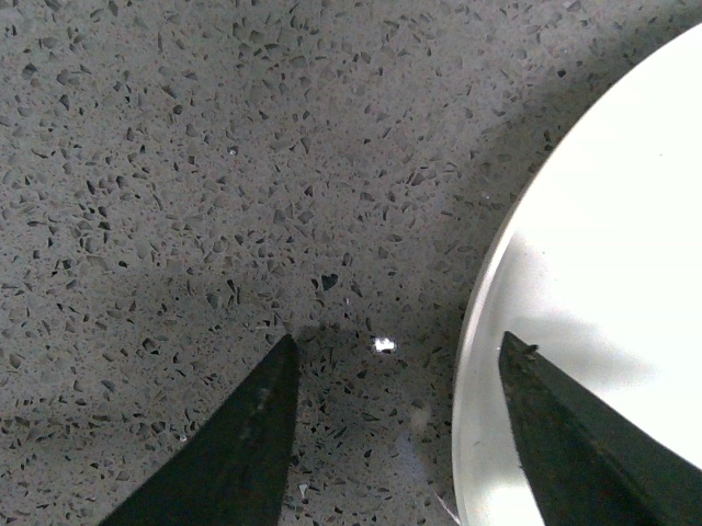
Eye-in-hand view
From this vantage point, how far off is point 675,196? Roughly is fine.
108mm
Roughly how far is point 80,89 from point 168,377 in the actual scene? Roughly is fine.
64mm
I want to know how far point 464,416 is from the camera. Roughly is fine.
103mm
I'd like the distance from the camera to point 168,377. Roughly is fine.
98mm
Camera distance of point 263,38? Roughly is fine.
94mm
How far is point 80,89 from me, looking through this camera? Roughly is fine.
91mm
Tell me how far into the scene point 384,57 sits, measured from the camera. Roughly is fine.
98mm
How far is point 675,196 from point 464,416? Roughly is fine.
76mm
